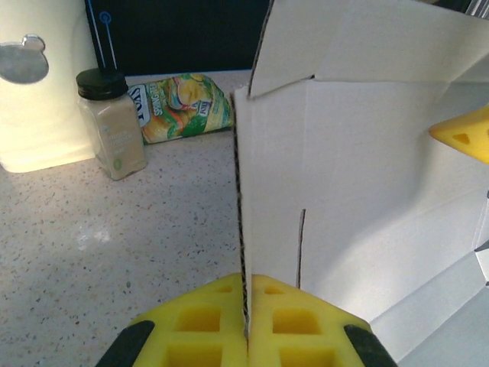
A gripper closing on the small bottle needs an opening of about 1.9 inches.
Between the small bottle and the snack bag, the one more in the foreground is the small bottle.
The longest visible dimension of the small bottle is 4.3 inches.
